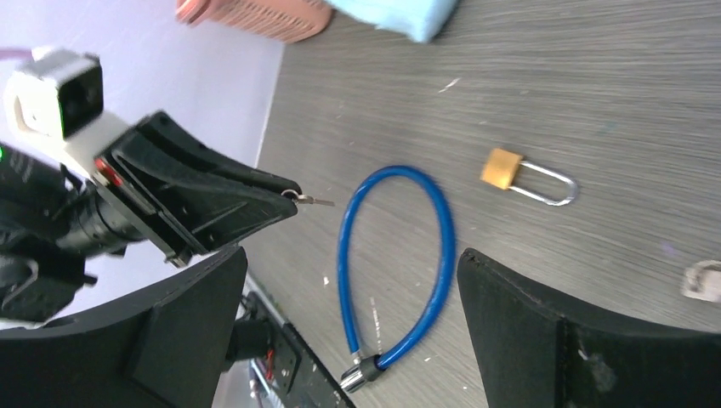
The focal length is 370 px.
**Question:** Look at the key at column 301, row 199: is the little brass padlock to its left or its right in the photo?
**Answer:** Right

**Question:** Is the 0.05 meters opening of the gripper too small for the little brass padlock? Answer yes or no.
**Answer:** No

